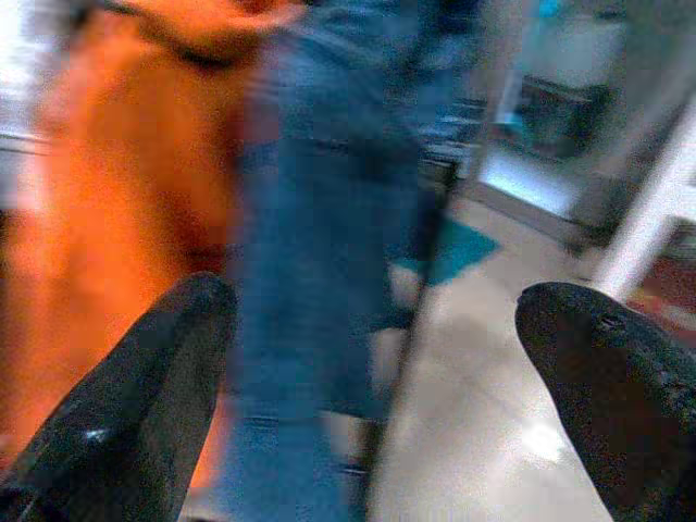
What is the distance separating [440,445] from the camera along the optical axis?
0.87m

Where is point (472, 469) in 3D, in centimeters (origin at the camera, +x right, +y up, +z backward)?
(24.5, -41.0, -84.4)

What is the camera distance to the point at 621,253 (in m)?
0.93

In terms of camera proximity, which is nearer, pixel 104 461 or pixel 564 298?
pixel 104 461

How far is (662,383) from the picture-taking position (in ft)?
0.20

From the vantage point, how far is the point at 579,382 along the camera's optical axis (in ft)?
0.26

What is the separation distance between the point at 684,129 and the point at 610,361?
38.36 inches

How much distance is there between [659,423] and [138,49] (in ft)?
0.80

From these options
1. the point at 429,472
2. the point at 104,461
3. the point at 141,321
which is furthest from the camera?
the point at 429,472

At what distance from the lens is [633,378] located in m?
0.07

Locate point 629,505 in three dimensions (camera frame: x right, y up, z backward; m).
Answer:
(0.045, -0.039, -0.069)

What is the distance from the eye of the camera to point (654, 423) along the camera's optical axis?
6.3cm

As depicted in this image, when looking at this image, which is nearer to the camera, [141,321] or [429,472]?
[141,321]

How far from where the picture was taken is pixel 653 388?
63 millimetres

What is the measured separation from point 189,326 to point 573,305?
71 mm

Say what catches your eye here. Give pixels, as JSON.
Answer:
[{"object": "blue garment", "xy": [325, 219]}]

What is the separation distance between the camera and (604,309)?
0.259ft
